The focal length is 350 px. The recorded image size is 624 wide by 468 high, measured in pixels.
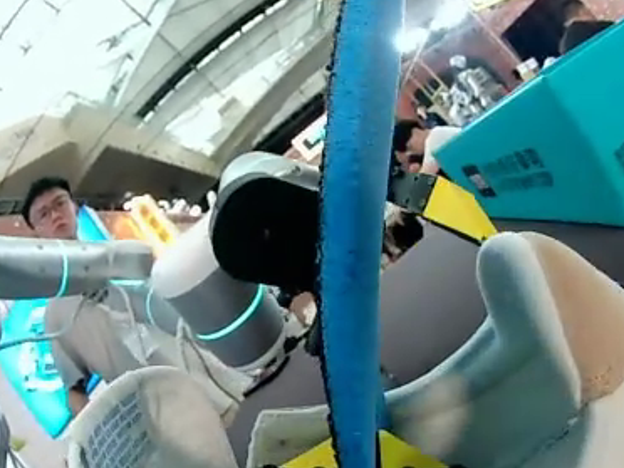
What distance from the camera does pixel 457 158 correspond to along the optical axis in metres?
0.469

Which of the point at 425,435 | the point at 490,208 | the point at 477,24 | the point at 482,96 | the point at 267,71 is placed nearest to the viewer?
the point at 425,435

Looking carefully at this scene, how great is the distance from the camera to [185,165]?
645.4cm

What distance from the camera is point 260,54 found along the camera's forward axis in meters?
5.860

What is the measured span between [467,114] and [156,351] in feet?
15.437

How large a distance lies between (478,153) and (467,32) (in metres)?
6.469

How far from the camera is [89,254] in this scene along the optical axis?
1.870ft

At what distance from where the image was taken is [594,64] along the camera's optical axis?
0.194 meters

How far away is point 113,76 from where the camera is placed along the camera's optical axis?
4234 millimetres

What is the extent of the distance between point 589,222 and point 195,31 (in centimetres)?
588.5

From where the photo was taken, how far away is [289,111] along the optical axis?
706.5 cm

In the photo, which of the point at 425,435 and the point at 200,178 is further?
the point at 200,178

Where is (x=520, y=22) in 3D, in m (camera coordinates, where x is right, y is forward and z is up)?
(3.220, 4.441, 3.823)

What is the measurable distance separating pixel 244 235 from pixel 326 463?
0.498ft

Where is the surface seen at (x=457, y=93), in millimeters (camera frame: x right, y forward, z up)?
(1932, 4439, 2084)

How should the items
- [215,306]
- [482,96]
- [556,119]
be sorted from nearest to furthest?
[556,119], [215,306], [482,96]

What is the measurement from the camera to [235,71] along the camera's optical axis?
19.226ft

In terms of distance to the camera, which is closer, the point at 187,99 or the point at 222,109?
the point at 187,99

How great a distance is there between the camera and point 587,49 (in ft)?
0.636

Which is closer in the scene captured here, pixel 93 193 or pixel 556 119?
pixel 556 119

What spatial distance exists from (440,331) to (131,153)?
20.100 feet

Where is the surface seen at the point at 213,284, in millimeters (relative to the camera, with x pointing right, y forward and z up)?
(-100, 348, -48)

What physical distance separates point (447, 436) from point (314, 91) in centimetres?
739.4
